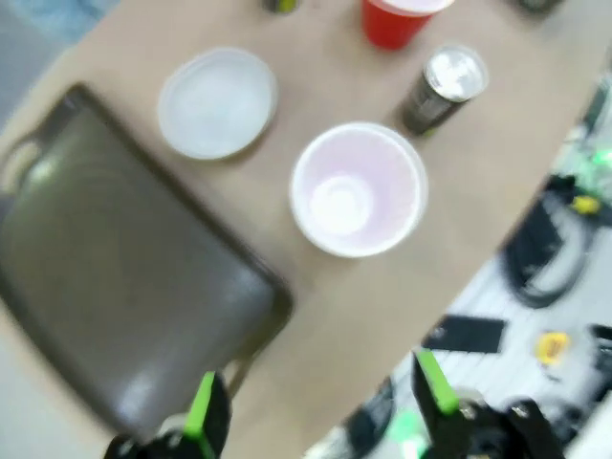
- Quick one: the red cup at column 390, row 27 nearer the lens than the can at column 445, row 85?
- no
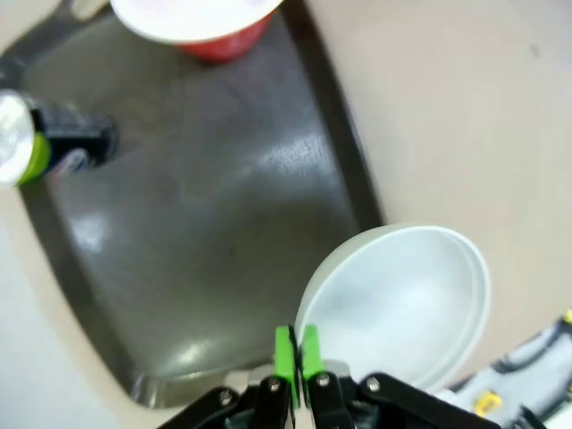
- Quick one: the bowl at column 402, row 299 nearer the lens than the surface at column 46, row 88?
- yes
